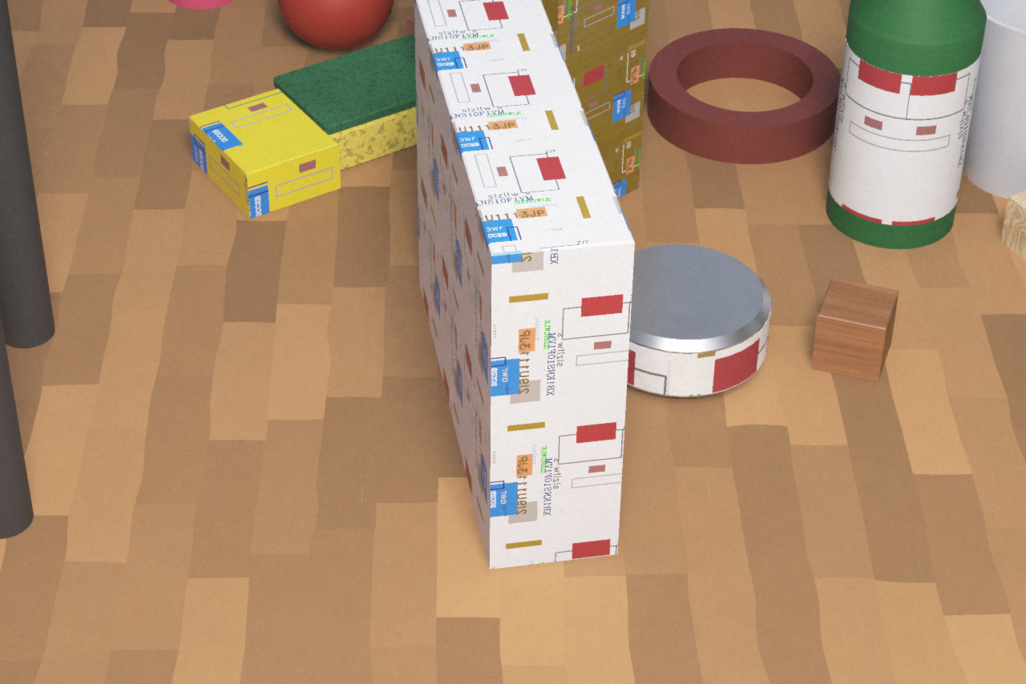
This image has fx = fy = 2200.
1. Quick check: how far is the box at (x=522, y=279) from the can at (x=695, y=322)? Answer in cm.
19.4 cm
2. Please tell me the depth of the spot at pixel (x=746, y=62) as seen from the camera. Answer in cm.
126.5 cm
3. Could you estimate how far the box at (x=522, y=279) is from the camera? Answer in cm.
85.2 cm
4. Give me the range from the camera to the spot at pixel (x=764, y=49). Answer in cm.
125.6 cm
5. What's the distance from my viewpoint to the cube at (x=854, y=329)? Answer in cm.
103.5 cm
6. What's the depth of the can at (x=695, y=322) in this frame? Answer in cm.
102.8 cm
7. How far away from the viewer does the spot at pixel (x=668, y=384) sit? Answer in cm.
102.9 cm
